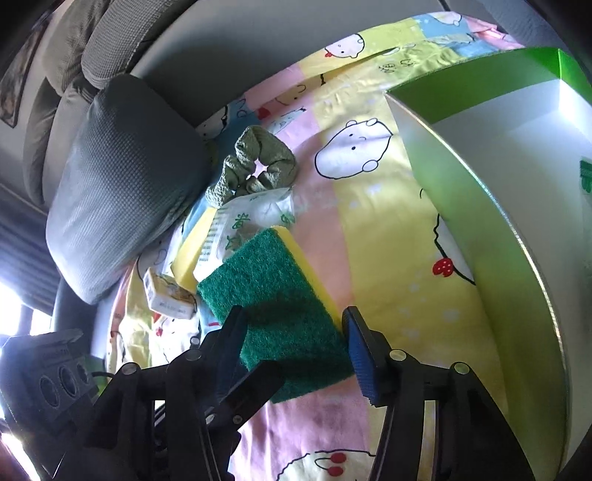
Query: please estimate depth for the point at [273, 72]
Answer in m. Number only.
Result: 0.331
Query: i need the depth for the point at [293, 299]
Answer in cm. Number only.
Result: 11.1
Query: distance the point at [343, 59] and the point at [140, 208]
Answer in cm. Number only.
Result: 42.5
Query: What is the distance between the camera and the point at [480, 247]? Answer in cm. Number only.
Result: 6.9
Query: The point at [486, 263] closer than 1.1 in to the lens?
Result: No
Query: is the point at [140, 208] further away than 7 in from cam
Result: Yes
